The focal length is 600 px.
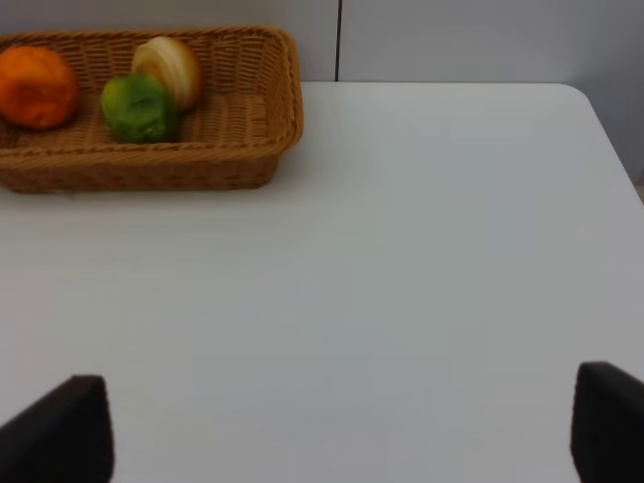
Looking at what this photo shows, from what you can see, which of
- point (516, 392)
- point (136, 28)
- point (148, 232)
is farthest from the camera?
point (136, 28)

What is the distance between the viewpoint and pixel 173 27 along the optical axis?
624 mm

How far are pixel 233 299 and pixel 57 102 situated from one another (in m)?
0.257

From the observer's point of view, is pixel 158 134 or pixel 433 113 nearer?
pixel 158 134

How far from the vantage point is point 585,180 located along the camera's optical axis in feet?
1.887

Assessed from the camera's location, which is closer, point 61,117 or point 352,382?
point 352,382

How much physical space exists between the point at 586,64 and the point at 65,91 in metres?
0.535

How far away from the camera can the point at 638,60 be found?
663 mm

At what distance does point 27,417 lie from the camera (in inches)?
3.87

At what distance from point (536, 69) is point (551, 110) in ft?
0.171

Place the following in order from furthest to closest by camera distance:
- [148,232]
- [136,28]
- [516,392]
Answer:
[136,28] > [148,232] > [516,392]

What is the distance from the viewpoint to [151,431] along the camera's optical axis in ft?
1.296

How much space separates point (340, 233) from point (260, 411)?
0.579 feet

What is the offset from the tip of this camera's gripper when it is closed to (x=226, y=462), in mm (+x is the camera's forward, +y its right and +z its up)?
(261, -63, -105)

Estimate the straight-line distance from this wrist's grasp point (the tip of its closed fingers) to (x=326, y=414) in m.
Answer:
0.297

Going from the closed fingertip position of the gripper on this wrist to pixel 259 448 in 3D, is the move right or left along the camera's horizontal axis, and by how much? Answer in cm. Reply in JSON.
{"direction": "left", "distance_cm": 4.4}

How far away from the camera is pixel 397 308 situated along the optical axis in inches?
18.37

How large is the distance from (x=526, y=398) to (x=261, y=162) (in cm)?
27.6

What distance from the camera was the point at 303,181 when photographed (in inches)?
22.33

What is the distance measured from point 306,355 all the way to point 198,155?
18.1cm

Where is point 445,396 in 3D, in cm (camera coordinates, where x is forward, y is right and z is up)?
(41.5, 8.5, -10.3)

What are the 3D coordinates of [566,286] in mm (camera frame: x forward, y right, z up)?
(485, 195, -32)

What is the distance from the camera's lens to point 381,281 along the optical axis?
485 millimetres

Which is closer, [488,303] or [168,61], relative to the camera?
[488,303]

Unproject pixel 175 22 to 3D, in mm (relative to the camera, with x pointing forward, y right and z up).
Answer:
(620, -147, 226)

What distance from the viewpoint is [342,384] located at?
420mm

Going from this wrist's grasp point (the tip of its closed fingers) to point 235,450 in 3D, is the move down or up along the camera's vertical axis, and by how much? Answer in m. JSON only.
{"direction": "down", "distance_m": 0.099}
